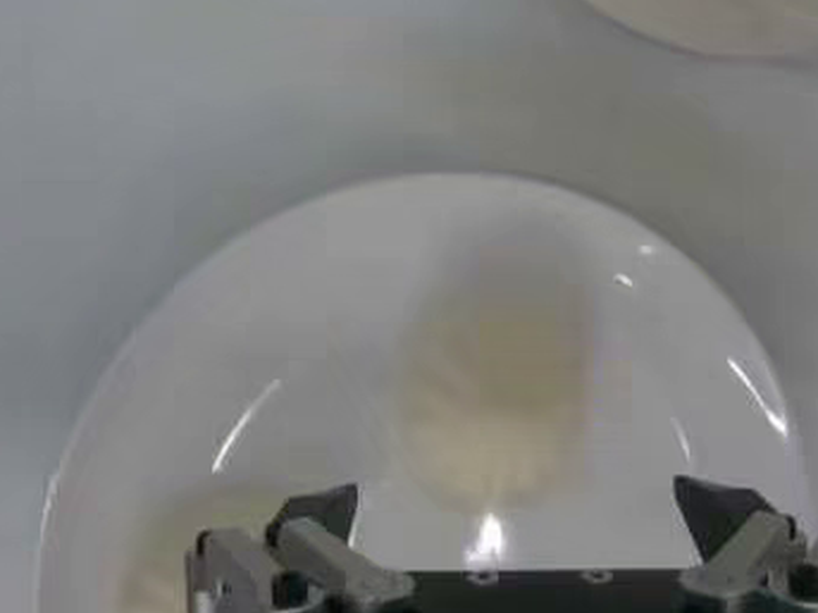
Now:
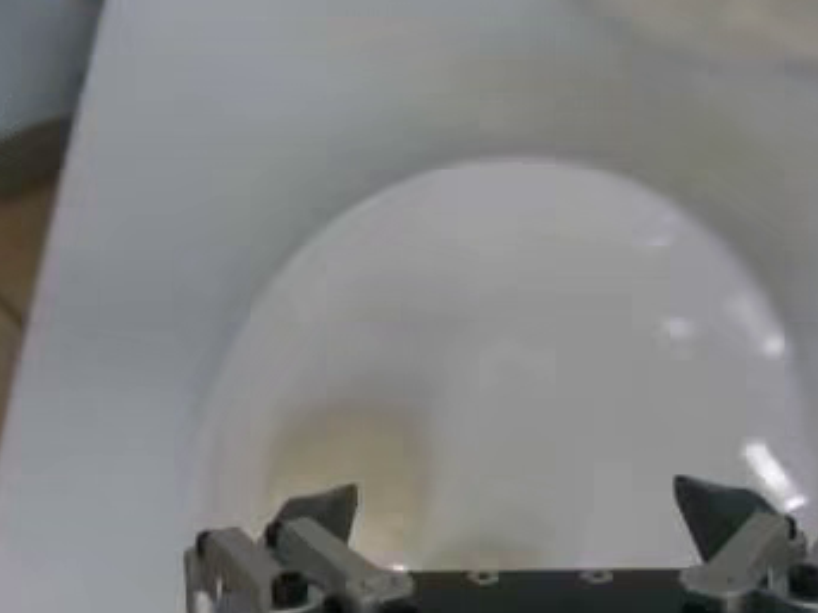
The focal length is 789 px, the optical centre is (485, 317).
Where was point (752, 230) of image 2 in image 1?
[738, 253]
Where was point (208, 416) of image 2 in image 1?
[47, 505]
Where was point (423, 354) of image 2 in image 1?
[332, 415]
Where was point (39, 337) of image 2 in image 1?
out of view
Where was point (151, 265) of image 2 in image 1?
out of view
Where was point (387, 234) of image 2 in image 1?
[280, 268]
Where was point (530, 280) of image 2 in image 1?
[466, 320]
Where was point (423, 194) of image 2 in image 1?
[324, 217]
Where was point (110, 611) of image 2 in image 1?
out of view
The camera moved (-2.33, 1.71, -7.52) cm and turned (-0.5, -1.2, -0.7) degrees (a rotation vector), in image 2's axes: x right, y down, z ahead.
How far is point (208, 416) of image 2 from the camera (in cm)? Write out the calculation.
Same point in image 1: (47, 505)
Lens distortion: small
Corrected for the turn = (47, 505) rotated by (0.5, 1.2, 0.7) degrees = (67, 490)
Parallax in x = 67 - 208 = -141 px
Pixels from centre = 67 - 485 = -418 px
Depth = (focal length × move right - pixels from centre × move ahead) / parallax = (789 × (-2.33) - (-418) × (-7.52)) / (-141) = (-1838.37 - 3143.36) / (-141) = -4981.73 / (-141) = 35.3 cm
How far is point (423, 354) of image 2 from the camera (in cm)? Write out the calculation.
Same point in image 1: (332, 415)
Lens distortion: small
Corrected for the turn = (332, 415) rotated by (0.5, 1.2, 0.7) degrees = (348, 406)
Parallax in x = 348 - 423 = -75 px
Pixels from centre = 348 - 485 = -137 px
Depth = (focal length × move right - pixels from centre × move ahead) / parallax = (789 × (-2.33) - (-137) × (-7.52)) / (-75) = (-1838.37 - 1030.24) / (-75) = -2868.61 / (-75) = 38.2 cm
